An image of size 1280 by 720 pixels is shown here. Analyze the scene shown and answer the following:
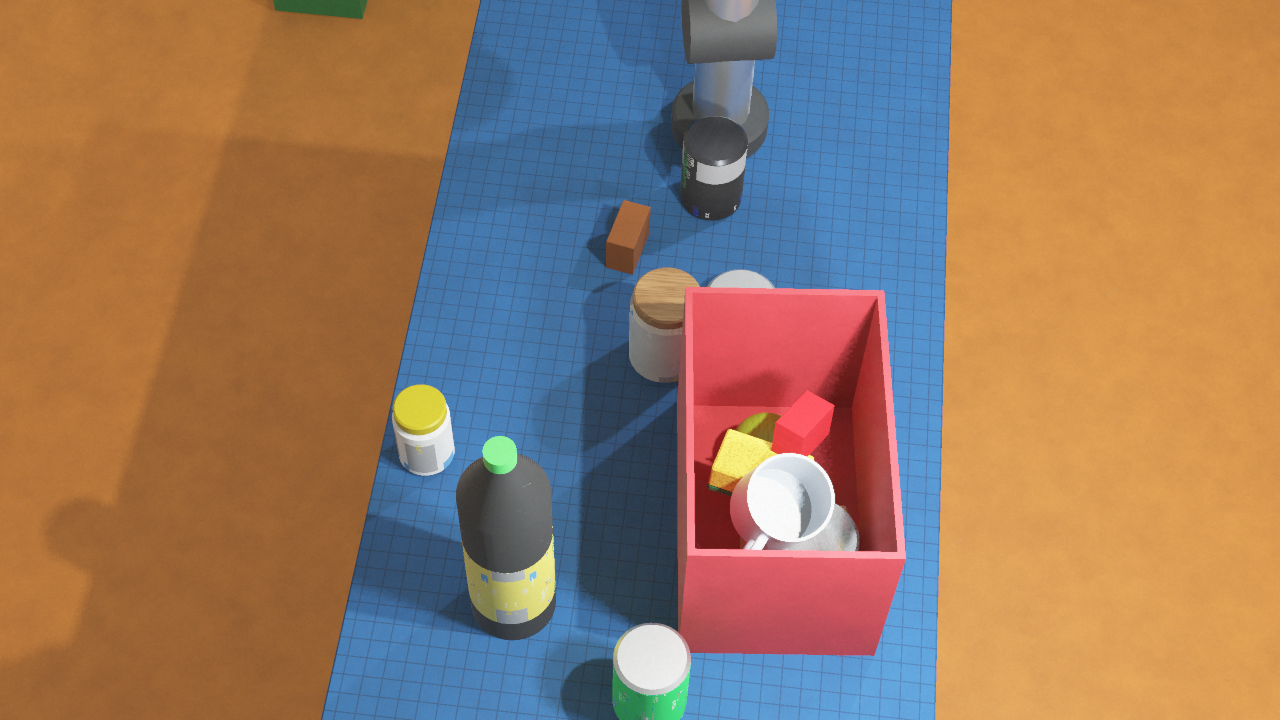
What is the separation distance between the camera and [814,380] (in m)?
1.919

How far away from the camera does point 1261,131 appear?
321.6 cm

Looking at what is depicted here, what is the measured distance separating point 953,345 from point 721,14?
3.682 feet

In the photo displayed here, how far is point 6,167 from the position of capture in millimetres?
3113

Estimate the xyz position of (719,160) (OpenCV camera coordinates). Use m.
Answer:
(0.090, -0.226, 2.016)

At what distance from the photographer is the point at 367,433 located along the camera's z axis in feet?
9.305

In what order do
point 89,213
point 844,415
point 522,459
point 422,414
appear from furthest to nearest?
1. point 89,213
2. point 844,415
3. point 422,414
4. point 522,459

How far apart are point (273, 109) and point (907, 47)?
1.369 meters

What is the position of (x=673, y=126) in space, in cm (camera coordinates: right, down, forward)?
(4.1, -28.3, 215.8)

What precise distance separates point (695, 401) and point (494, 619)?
1.143ft

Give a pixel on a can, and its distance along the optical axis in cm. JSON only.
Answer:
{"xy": [713, 167], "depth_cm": 201.9}

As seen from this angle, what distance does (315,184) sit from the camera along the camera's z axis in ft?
10.192

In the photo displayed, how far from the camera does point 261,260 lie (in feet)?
9.894

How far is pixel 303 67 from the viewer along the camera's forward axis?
3253mm

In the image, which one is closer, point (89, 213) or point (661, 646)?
point (661, 646)

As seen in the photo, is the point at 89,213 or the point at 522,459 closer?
the point at 522,459

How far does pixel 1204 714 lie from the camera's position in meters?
2.607

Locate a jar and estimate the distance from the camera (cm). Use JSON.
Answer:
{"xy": [423, 430], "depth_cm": 183.2}

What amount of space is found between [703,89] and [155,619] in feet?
3.959
